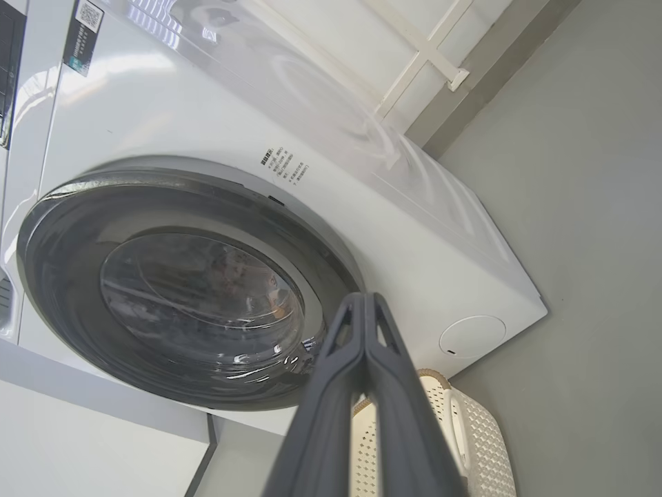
If I'm looking through this camera, how far away is the point at <167, 52> (mm)? Format: JSON -> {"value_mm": 301}
Less than 1000 mm between the lens and the point at <589, 126>? Format: JSON -> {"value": true}
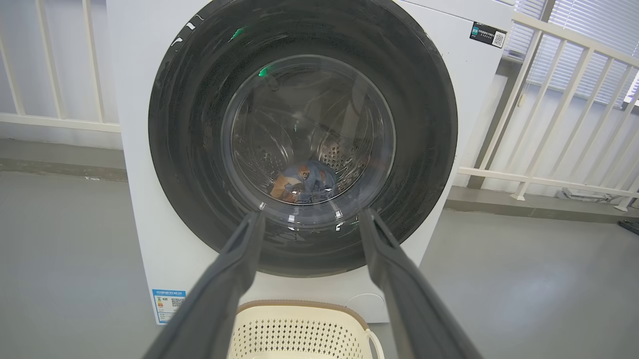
If I'm looking through this camera, how far away is the point at <182, 63> (mm)? Format: JSON -> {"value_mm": 309}
Less than 200 mm between the lens and the point at <128, 107>? Format: JSON -> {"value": false}
